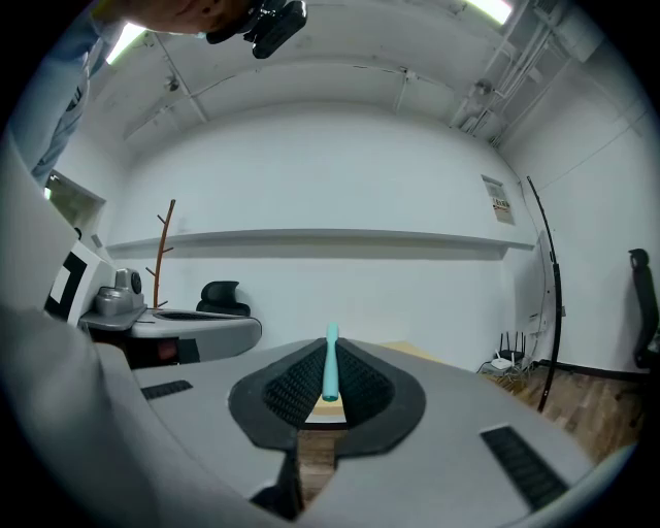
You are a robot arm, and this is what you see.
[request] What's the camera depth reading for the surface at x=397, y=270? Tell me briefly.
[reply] 108.2 centimetres.
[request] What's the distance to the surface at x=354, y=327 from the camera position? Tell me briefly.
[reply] It's about 100.1 centimetres away.
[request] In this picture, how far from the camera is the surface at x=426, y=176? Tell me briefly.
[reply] About 108.6 centimetres.
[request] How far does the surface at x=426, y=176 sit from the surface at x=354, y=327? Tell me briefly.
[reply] The distance is about 132.0 centimetres.
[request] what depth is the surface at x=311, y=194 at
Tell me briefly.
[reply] It's roughly 100.9 centimetres from the lens.
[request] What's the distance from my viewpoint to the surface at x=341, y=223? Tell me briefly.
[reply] The depth is 97.2 centimetres.
